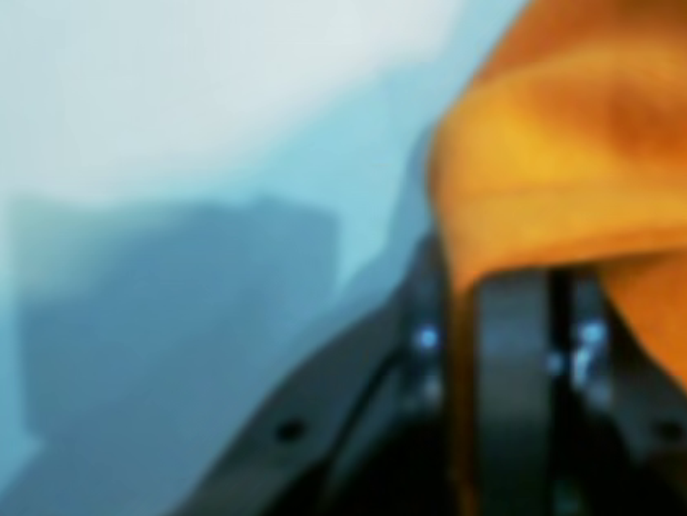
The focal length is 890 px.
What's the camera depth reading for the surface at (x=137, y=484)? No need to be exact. 13 cm.
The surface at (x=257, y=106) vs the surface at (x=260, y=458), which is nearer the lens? The surface at (x=260, y=458) is in front.
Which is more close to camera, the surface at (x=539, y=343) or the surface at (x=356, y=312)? The closer one is the surface at (x=539, y=343).
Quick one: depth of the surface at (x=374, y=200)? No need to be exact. It's roughly 11 cm from the lens.
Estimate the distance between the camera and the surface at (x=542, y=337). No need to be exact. Looks like 9 cm.
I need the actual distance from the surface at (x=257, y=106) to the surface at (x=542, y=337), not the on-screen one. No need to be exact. Somewhere around 4 cm.
